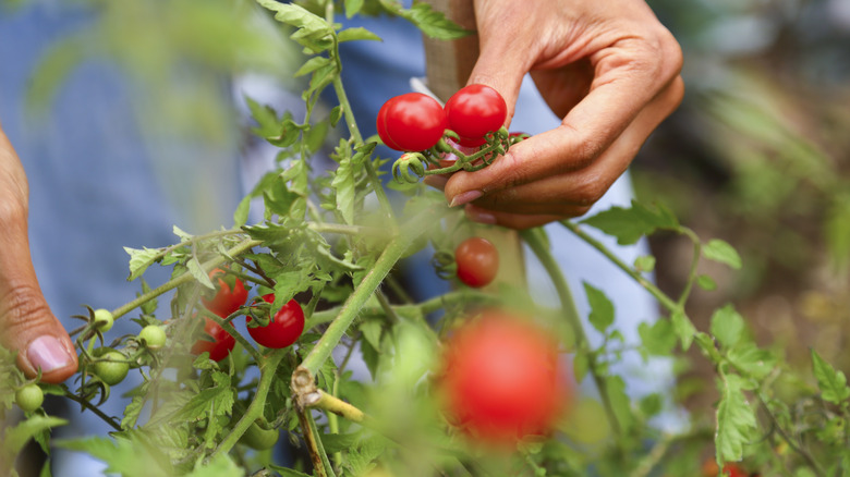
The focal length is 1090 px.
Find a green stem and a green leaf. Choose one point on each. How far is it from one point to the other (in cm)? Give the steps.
Green stem: at (573, 319), depth ~ 47.1 cm
Green leaf: at (632, 222), depth ~ 45.0 cm
Gap in the image plane ~ 4.7 cm
Depth gap = 47.1 - 45.0 = 2.1 cm
Total distance = sqrt(gap in the image plane**2 + depth gap**2) = sqrt(4.7**2 + 2.1**2) = 5.1 cm
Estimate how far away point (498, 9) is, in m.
0.44
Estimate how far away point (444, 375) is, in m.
0.39
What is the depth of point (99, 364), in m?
0.34
